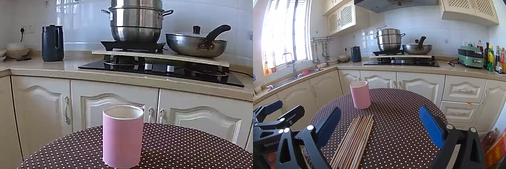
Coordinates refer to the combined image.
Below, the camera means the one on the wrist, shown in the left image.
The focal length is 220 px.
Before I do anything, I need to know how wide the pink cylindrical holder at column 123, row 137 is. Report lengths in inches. 3.1 in
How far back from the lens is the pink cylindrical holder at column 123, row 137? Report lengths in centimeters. 40.7 cm
